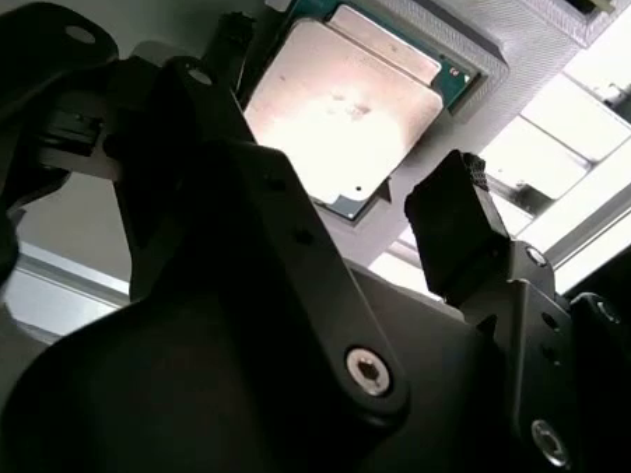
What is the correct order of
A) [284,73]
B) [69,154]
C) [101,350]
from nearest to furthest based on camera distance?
[101,350] < [69,154] < [284,73]

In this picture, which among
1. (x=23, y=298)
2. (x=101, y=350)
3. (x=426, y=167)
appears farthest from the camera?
(x=23, y=298)

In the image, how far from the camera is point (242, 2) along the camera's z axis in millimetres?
135

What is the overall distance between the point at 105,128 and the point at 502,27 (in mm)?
99

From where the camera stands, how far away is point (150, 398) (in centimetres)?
6.2

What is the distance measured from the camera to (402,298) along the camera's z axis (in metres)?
0.10

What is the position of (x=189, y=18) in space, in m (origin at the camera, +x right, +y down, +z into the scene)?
(-0.031, -0.054, 0.137)

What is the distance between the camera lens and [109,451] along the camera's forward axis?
5.6 cm

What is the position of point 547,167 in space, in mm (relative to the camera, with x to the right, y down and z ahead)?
(73, -22, 175)

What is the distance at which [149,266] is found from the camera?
107 millimetres

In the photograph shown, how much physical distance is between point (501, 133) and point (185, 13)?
9.6cm

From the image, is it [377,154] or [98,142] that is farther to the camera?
[377,154]

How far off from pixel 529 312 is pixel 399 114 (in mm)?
63

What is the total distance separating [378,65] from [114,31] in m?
0.07

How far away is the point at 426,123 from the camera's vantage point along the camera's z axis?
0.14 metres

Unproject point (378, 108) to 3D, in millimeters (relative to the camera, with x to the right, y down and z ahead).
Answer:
(16, -33, 142)

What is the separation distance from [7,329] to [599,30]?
0.390 feet

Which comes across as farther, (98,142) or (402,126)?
(402,126)

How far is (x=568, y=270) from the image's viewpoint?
0.20 metres

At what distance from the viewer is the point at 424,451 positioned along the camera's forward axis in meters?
0.07

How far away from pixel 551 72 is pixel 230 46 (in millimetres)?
84

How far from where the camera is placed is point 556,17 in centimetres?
11.3

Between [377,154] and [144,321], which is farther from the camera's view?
[377,154]
